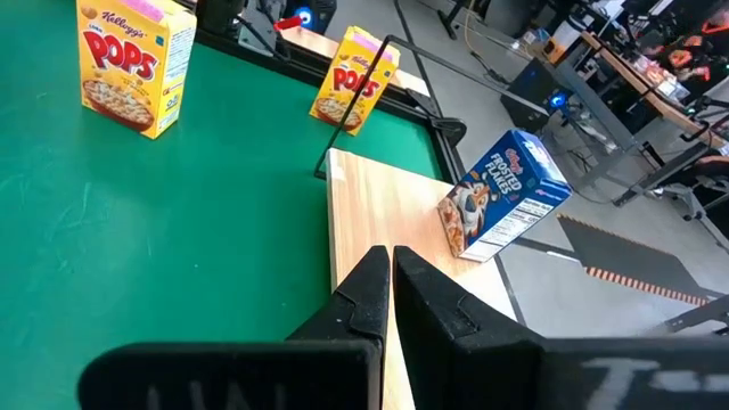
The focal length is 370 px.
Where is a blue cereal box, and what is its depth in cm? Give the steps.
Location: (505, 195)
Edge pixels: (447, 234), (549, 156)
Size in the image = √((549 − 447)² + (234 − 156)²) = 128 px
True size ≈ 12.6 cm
Depth = focal length × true size ÷ size in the image = 370 × 12.6 ÷ 128 = 36.4 cm
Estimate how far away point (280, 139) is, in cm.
45.4
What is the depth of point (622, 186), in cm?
325.4
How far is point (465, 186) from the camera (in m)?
0.393
